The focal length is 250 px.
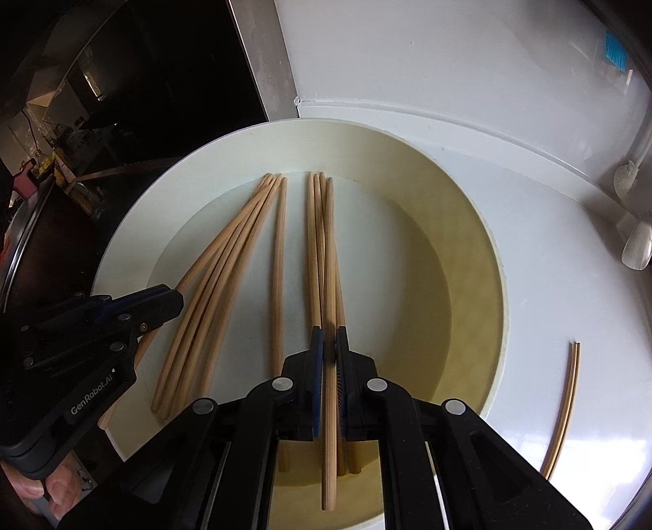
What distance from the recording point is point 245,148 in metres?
0.197

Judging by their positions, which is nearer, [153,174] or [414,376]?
[414,376]

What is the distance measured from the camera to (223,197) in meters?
0.225

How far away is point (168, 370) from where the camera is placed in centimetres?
15.2

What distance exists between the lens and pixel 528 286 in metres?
0.177

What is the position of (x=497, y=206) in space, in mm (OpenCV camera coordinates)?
(182, -77, 216)

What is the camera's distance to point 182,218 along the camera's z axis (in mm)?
214

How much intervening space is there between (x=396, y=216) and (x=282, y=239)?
0.092m

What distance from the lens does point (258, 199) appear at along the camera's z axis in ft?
0.692

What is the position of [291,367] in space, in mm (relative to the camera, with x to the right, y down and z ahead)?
(-14, 34, 90)

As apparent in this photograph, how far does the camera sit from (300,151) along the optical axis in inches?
7.96

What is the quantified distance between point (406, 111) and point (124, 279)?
347mm

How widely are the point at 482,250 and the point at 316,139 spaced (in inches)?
6.12

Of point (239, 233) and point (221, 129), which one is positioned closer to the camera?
point (239, 233)

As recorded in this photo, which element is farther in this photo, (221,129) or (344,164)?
(221,129)

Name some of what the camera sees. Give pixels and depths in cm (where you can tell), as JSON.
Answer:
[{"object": "metal spoon", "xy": [637, 245]}, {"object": "white counter", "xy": [550, 265]}, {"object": "cream tray", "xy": [122, 228], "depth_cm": 16.1}]

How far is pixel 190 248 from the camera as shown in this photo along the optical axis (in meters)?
0.204

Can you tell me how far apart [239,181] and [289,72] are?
0.160 metres
